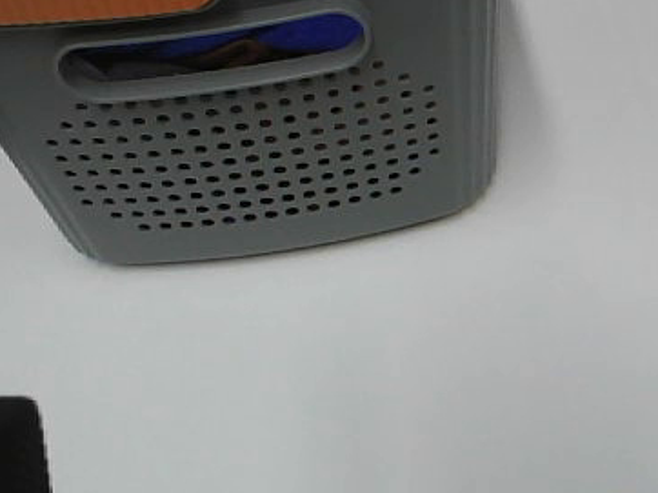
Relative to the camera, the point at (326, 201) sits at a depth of 43 centimeters.
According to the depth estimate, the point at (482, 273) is 44 centimeters from the camera.
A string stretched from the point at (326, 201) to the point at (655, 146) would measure 19 centimeters.
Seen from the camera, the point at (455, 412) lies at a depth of 40 centimeters.
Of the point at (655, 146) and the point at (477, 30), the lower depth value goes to the point at (477, 30).
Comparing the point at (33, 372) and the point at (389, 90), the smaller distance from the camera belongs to the point at (389, 90).
